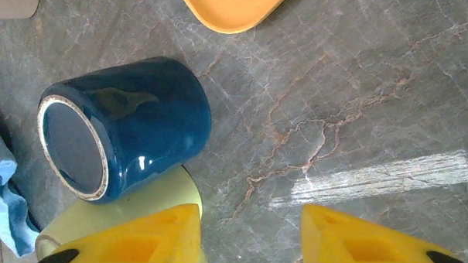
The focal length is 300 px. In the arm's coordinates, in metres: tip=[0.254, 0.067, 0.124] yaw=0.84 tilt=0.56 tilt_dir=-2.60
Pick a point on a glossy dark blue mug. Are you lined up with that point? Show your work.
Glossy dark blue mug: pixel (131, 126)
Going straight down, the gripper lands at: (344, 116)
Offset right in the image ≈ -0.105 m
Offset up in the image ≈ -0.003 m
Image right, in the arm's axes = (cos(yaw), sin(yaw)) = (cos(0.84), sin(0.84)) = (0.667, 0.745)
Image up, in the arm's axes = (-sin(yaw), cos(yaw)) = (-0.745, 0.667)
Move = offset right × image right + offset up × image up = -0.105 × (0.667, 0.745) + (-0.003) × (-0.745, 0.667) = (-0.068, -0.080) m
Target = tip + move = (0.254, 0.067) + (-0.068, -0.080) = (0.186, -0.013) m
Distance to move = √((-0.068)² + (-0.080)²) = 0.105 m
Lined up (within 0.02 m)? 0.105 ≥ 0.02, so no
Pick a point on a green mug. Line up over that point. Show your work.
Green mug: pixel (139, 203)
Going straight down, the gripper lands at: (344, 116)
Offset right in the image ≈ -0.129 m
Offset up in the image ≈ -0.074 m
Image right, in the arm's axes = (cos(yaw), sin(yaw)) = (cos(0.84), sin(0.84)) = (0.667, 0.745)
Image up, in the arm's axes = (-sin(yaw), cos(yaw)) = (-0.745, 0.667)
Move = offset right × image right + offset up × image up = -0.129 × (0.667, 0.745) + (-0.074) × (-0.745, 0.667) = (-0.031, -0.145) m
Target = tip + move = (0.254, 0.067) + (-0.031, -0.145) = (0.223, -0.078) m
Distance to move = √((-0.031)² + (-0.145)²) = 0.148 m
Lined up to begin with (within 0.02 m)? 0.148 ≥ 0.02, so no
